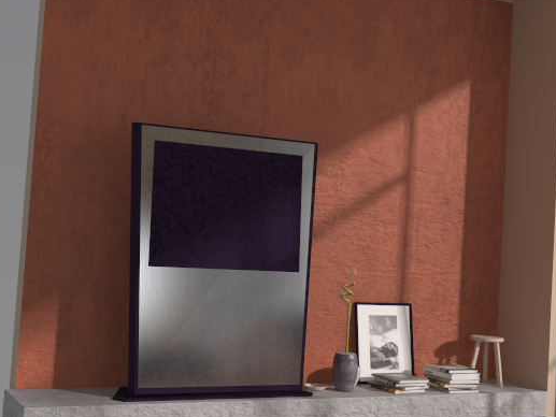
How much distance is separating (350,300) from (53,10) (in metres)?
2.72

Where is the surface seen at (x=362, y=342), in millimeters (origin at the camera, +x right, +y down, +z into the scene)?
(586, 921, 6570)

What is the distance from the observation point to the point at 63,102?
18.9ft

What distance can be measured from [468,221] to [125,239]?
2.59 metres

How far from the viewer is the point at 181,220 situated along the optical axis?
563cm

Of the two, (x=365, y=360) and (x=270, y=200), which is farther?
(x=365, y=360)

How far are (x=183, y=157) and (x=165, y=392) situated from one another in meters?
1.36

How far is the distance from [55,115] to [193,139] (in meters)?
0.83

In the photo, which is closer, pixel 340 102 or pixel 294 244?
pixel 294 244

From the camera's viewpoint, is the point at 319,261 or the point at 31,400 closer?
the point at 31,400

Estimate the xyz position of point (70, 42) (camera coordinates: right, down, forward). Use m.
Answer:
(-1.24, -1.00, 5.78)

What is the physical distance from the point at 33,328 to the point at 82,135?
1.17m

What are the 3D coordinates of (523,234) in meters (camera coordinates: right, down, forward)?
(1.81, 0.20, 6.94)

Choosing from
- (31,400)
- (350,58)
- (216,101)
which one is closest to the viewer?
(31,400)

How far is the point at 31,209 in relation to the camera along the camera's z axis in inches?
224

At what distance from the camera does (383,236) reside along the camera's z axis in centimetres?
671

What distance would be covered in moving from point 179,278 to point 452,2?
9.89ft

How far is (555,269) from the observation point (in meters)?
6.64

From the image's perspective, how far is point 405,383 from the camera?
20.3 feet

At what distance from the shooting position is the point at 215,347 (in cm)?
567

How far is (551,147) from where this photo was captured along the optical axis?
22.1 ft

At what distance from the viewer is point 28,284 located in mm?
5684

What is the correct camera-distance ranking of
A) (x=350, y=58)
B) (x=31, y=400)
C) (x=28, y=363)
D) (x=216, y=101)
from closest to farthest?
(x=31, y=400) → (x=28, y=363) → (x=216, y=101) → (x=350, y=58)
